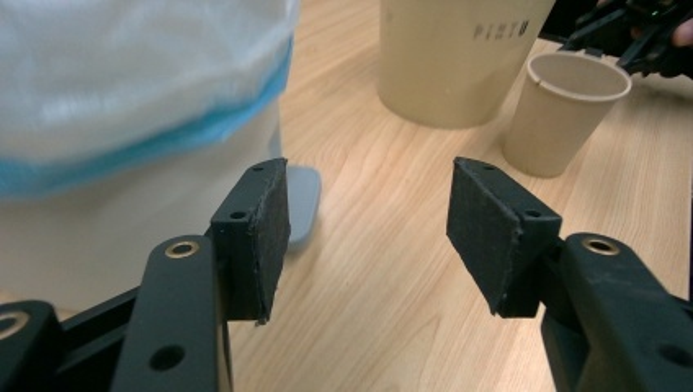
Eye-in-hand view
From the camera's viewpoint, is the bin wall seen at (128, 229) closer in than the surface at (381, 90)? yes
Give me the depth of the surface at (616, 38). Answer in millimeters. 378
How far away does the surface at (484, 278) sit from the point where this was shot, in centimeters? 9.1
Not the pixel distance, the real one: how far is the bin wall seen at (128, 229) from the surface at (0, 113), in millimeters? 74
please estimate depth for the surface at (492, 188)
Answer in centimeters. 9.0
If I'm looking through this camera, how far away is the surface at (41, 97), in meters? 0.086
